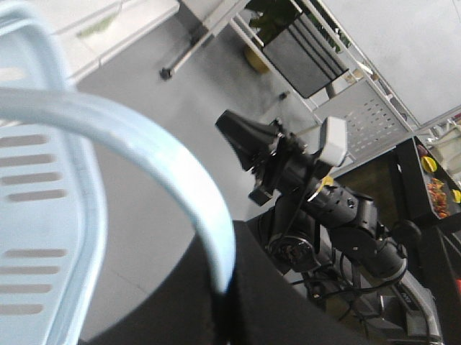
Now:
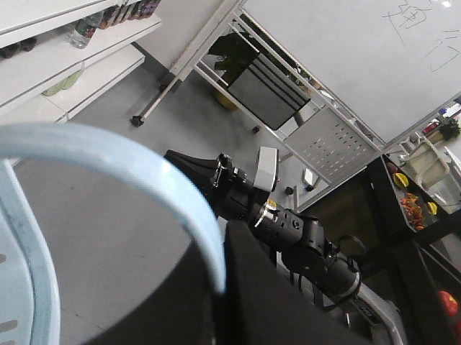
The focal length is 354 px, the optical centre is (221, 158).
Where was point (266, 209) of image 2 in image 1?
[323, 184]
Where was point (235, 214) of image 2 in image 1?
[291, 186]
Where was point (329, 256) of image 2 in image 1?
[380, 239]
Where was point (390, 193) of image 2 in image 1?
[417, 177]
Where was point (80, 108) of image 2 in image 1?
[111, 54]
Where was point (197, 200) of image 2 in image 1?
moved
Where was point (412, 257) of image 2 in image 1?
[432, 243]
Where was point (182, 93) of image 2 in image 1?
[213, 49]
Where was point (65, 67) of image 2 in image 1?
[103, 9]
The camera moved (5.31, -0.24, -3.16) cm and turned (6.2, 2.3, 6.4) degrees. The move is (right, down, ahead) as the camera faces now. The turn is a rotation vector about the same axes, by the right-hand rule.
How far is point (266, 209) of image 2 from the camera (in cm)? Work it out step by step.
Same point in image 1: (323, 184)
Lens distortion: small
With the camera's turn undone = (323, 184) rotated by (-6.2, -2.3, -6.4) degrees = (313, 212)
Shift in x = 313 - 266 = 47 px
Pixels from centre = 313 - 221 = 92 px
Depth = (focal length * move right - pixels from centre * move ahead) / shift = (354 * 5.31 - 92 * (-3.16)) / 47 = (1879.74 - (-290.72)) / 47 = 2170.46 / 47 = 46.2 cm
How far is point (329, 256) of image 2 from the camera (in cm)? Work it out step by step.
Same point in image 1: (380, 239)
Lens distortion: small
With the camera's turn undone = (380, 239) rotated by (-6.2, -2.3, -6.4) degrees = (378, 261)
Shift in x = 378 - 329 = 49 px
Pixels from centre = 378 - 221 = 157 px
Depth = (focal length * move right - pixels from centre * move ahead) / shift = (354 * 5.31 - 157 * (-3.16)) / 49 = (1879.74 - (-496.12)) / 49 = 2375.86 / 49 = 48.5 cm
